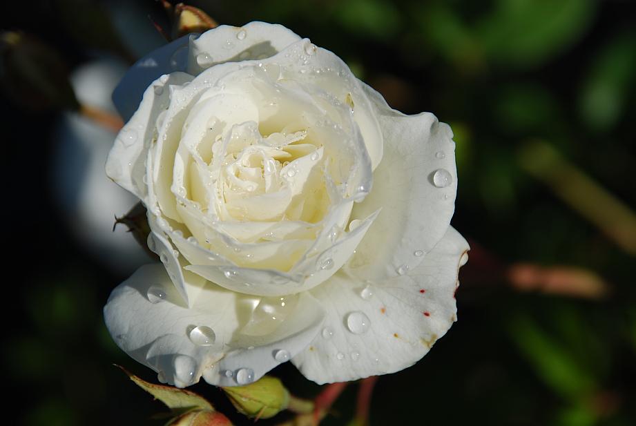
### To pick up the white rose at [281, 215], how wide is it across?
65 mm

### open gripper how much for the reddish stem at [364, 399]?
3 mm

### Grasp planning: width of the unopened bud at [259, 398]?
7 mm

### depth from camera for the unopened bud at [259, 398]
177 mm

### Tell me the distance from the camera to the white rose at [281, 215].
166 mm

